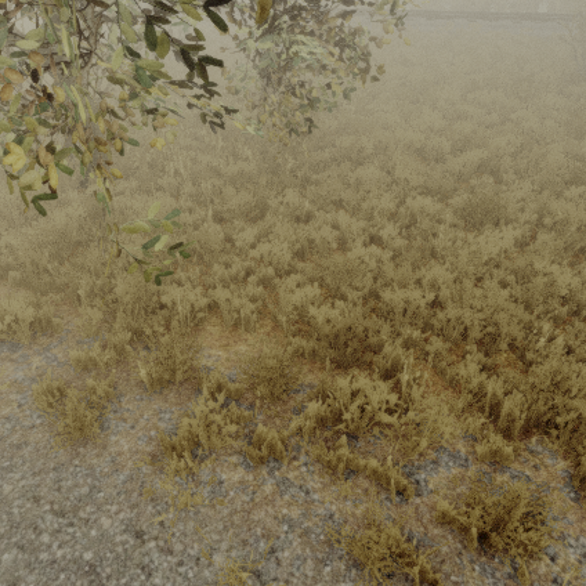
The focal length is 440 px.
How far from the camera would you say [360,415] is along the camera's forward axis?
4264mm

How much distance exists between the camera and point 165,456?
3992mm

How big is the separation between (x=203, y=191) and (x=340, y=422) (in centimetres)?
552

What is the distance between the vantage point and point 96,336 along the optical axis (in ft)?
17.3

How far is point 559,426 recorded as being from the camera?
175 inches

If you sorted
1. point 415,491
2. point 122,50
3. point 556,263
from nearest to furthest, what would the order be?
point 122,50 < point 415,491 < point 556,263

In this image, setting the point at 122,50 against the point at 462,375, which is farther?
the point at 462,375

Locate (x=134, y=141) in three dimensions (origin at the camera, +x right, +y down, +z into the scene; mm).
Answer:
(-1378, -1300, 3791)

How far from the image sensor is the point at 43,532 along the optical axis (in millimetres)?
3386

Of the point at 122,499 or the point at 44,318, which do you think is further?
the point at 44,318

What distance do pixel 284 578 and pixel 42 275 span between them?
199 inches

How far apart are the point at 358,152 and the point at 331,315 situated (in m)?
5.46

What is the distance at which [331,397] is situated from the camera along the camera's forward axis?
4.21 m

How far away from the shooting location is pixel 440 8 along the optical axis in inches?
1039

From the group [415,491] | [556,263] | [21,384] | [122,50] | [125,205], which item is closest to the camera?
[122,50]

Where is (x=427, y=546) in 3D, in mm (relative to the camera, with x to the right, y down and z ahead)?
(1058, 2020, 3511)

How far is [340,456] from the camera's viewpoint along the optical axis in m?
3.91

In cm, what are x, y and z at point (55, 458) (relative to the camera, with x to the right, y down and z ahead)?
(-222, 155, 391)

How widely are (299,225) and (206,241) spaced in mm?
1687

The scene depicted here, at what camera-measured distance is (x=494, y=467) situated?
4.12 m

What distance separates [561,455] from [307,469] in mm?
2430

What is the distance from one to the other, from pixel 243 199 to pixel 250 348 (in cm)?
308

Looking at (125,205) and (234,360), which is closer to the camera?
(234,360)
